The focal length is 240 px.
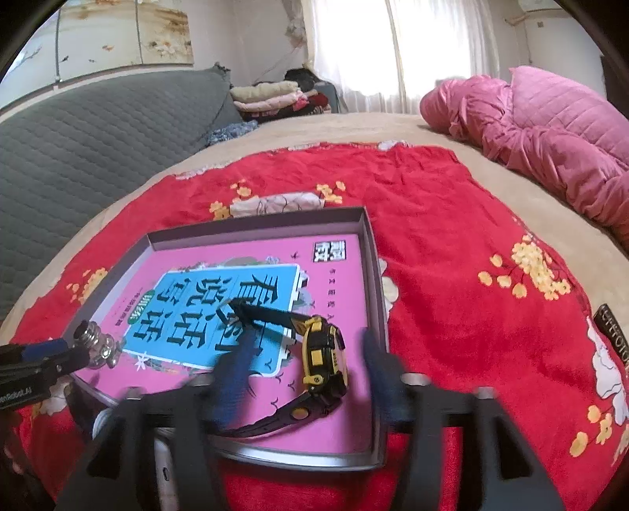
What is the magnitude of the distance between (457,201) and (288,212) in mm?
238

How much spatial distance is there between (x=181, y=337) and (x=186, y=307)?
0.035 metres

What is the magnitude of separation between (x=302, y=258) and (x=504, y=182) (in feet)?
1.550

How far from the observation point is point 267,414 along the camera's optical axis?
122 mm

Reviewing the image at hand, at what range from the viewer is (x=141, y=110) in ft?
2.366

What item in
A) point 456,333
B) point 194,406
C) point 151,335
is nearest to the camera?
point 194,406

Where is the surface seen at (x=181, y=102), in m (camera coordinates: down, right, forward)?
(-0.925, -0.710, 0.965)

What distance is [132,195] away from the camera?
660mm

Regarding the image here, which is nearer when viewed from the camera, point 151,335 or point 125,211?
point 151,335

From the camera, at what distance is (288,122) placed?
1.292 metres

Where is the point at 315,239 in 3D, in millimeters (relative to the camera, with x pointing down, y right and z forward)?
(-32, 6, 257)

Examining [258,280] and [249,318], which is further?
[258,280]

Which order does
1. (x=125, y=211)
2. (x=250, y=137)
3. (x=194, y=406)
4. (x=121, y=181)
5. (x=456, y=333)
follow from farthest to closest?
(x=250, y=137) > (x=121, y=181) > (x=125, y=211) > (x=456, y=333) > (x=194, y=406)

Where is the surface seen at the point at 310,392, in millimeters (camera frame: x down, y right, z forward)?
(56, 0, 100)

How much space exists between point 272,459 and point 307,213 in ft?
0.732

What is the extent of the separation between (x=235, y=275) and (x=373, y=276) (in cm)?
13.1

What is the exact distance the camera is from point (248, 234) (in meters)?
0.274

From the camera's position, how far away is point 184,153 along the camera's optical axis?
1030 millimetres

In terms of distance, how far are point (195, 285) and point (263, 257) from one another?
7.7 centimetres

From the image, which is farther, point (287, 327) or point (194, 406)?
point (287, 327)

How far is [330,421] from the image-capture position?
0.114 meters

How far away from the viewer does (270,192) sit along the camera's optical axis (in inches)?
14.96

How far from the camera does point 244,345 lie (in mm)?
102
